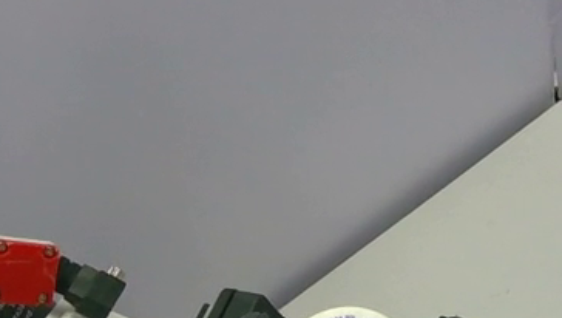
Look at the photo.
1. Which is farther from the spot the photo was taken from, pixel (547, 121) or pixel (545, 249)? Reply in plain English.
Pixel (547, 121) sits farther back.
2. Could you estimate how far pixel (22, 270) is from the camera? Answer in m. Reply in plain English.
Pixel (22, 270) sits about 0.20 meters away.
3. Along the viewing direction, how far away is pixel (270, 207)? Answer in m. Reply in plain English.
0.80 meters, roughly.
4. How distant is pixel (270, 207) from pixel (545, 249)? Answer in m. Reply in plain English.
Roughly 0.34 meters in a straight line.
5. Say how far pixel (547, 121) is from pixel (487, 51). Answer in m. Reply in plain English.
That's roughly 0.16 meters.
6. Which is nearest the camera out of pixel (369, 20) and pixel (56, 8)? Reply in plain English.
Pixel (56, 8) is closer.
